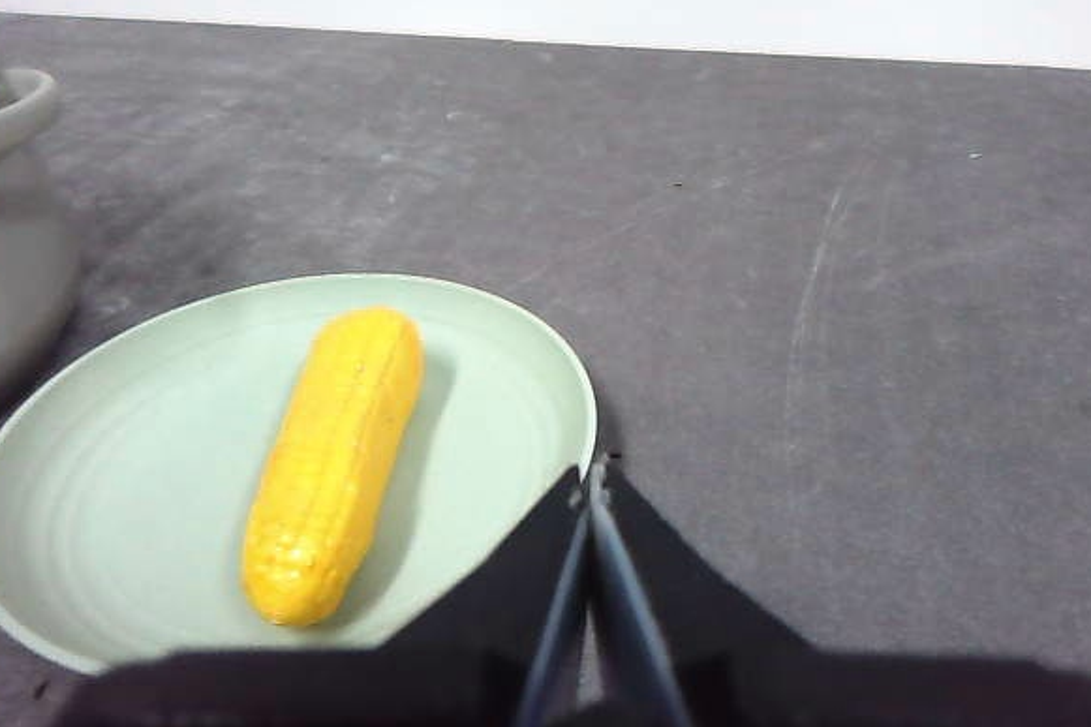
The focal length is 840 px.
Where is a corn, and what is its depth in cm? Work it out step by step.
Pixel: (310, 526)
Edge pixels: (273, 446), (385, 484)
Span in pixels = sqrt((385 - 273)**2 + (484 - 446)**2) = 118 px
True span ~ 3.7 cm
Depth = focal length * true span / span in pixels = 840 * 3.7 / 118 = 26.3 cm
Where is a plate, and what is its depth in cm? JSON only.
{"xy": [119, 476], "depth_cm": 29.8}
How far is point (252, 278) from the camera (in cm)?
42.2
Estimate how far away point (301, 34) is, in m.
0.789
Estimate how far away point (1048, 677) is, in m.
0.057
